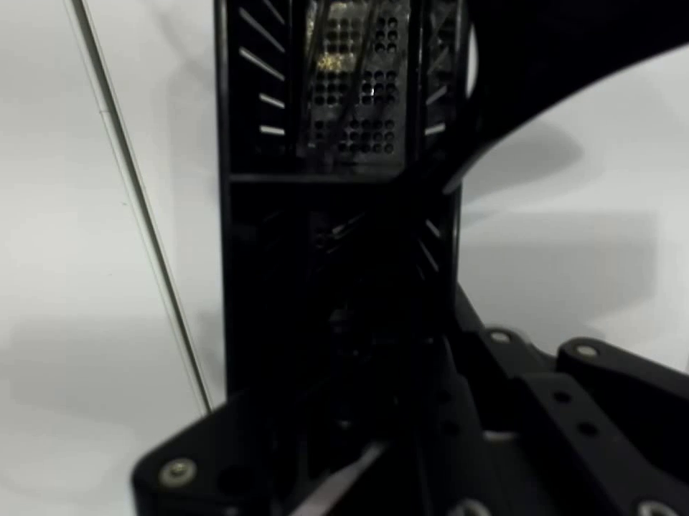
From this vantage point, how far off is the surface at (489, 485)? Answer in centimeters. Reply in plain English.
Roughly 7.5 cm from the viewpoint.
Report the depth value at the surface at (71, 396). Answer in centimeters. Reply in plain English.
I'd say 27.8 cm.
Say which is more distant from the camera: the surface at (30, 443) or the surface at (659, 86). Reply in plain English.
The surface at (30, 443) is more distant.
In this image, which is closer: the surface at (471, 477) or the surface at (600, 97)? Reply in plain English.
It looks like the surface at (471, 477) is nearer.
camera to the surface at (108, 199) distance pls
Answer in centimeters. Reply in plain English.
I'd say 26.2 cm.
Distance of the surface at (471, 477) relative to the surface at (489, 485)? Answer in centimeters. Reply in plain English.
Approximately 0.3 cm.
